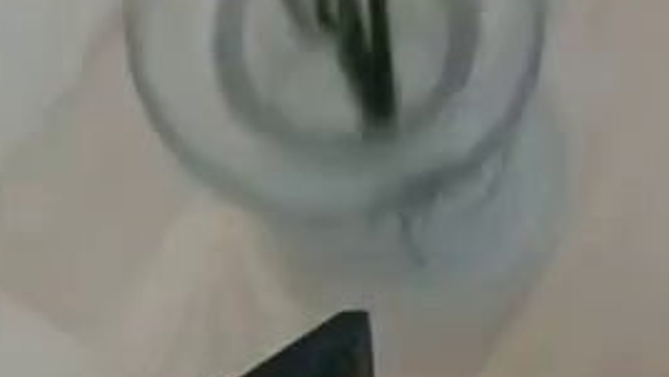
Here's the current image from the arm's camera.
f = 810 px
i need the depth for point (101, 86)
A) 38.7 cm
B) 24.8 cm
B)
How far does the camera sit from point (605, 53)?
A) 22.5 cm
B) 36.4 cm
A)
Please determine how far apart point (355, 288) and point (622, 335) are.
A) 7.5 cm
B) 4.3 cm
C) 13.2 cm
A)
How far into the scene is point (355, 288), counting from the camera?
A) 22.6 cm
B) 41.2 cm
A)
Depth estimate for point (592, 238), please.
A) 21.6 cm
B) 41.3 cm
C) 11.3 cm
A)
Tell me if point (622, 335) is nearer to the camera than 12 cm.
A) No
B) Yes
A)
